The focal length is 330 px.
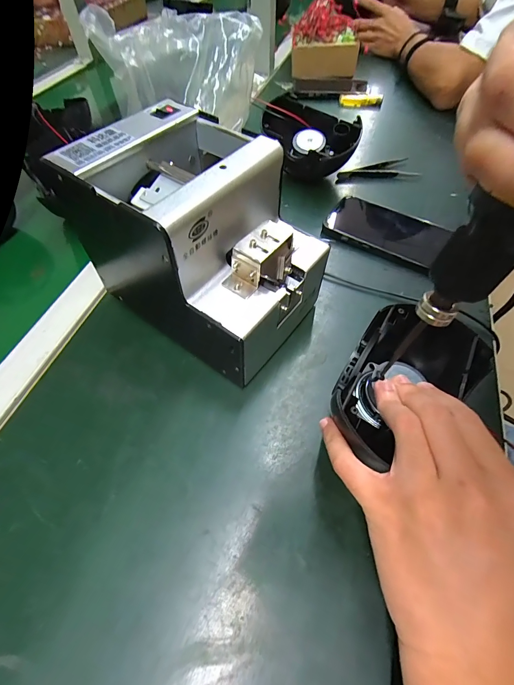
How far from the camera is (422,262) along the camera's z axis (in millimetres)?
363

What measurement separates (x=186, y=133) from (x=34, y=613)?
0.362m

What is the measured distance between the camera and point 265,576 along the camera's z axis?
0.703 ft

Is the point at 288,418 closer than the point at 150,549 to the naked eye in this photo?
No

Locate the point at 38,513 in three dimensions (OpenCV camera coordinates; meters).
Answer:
(-0.158, 0.124, 0.236)

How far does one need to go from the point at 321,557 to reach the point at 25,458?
0.235 metres

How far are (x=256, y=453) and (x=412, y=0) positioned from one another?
1.212 metres

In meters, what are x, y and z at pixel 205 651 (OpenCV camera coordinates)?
(-0.031, 0.183, 0.194)

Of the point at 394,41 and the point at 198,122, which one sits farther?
the point at 394,41

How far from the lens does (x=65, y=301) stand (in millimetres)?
329

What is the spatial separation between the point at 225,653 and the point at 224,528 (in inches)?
2.54

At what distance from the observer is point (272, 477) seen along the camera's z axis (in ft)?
0.816

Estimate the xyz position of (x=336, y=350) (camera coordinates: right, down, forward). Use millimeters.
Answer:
(75, 8, 311)

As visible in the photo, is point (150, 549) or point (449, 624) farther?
point (150, 549)

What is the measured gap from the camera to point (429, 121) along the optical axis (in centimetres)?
58.7

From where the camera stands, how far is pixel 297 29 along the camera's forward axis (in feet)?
2.198

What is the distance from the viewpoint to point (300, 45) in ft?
2.236

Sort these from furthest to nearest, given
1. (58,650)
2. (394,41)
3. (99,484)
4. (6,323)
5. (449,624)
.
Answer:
(394,41), (6,323), (99,484), (58,650), (449,624)

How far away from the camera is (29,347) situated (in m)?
0.312

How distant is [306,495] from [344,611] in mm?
69

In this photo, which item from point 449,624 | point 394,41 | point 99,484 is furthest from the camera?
point 394,41

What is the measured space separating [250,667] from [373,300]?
31.2cm

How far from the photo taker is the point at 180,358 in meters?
0.308
